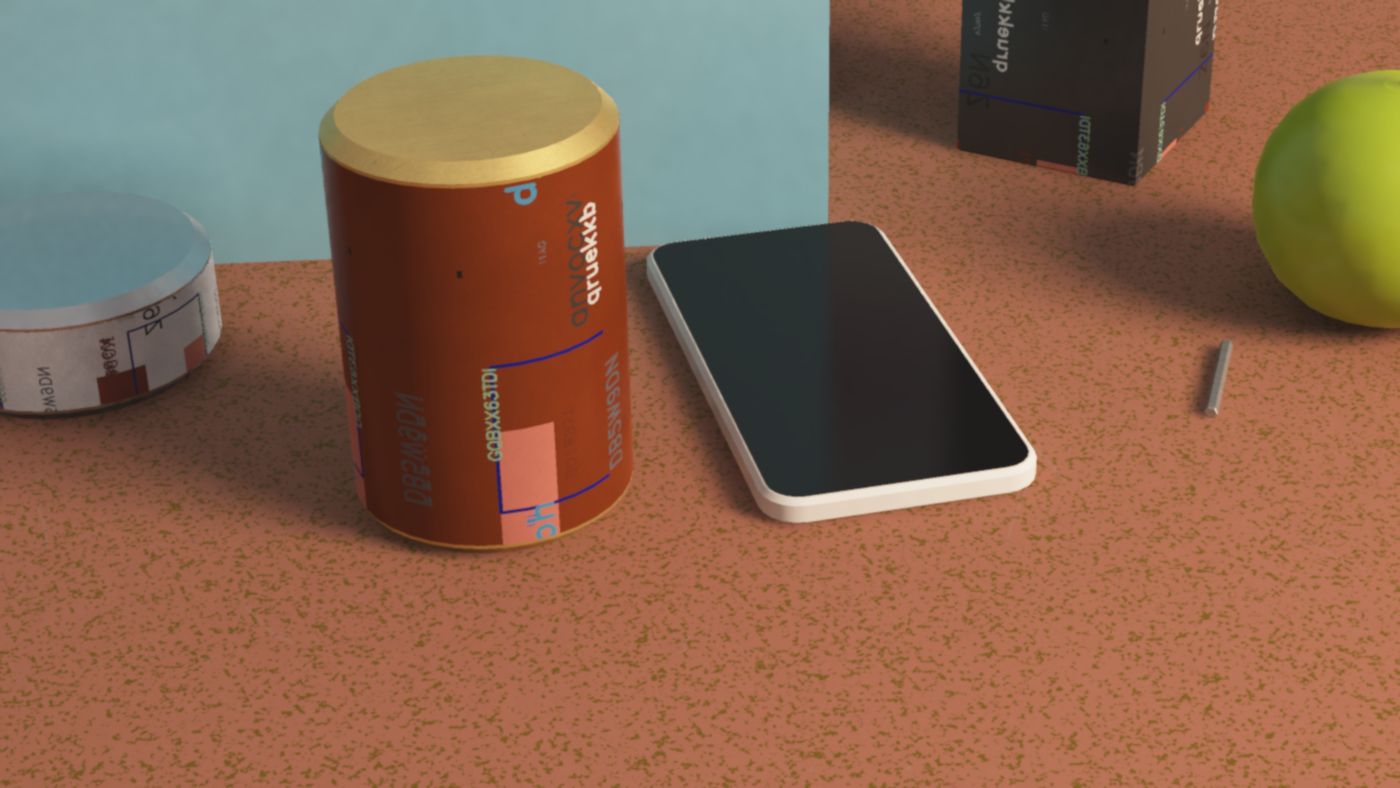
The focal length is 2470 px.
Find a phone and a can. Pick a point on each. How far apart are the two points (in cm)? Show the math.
Phone: pixel (835, 374), depth ≈ 69.4 cm
Can: pixel (481, 299), depth ≈ 59.2 cm
Difference in the image plane ≈ 9.2 cm
Depth difference = 69.4 - 59.2 = 10.2 cm
Total distance = sqrt(difference in the image plane^2 + depth difference^2) = sqrt(9.2^2 + 10.2^2) = 13.7 cm
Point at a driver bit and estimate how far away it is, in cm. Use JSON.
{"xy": [1218, 378], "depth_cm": 69.7}
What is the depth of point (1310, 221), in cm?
69.6
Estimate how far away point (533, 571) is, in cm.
62.5
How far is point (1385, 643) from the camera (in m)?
0.591
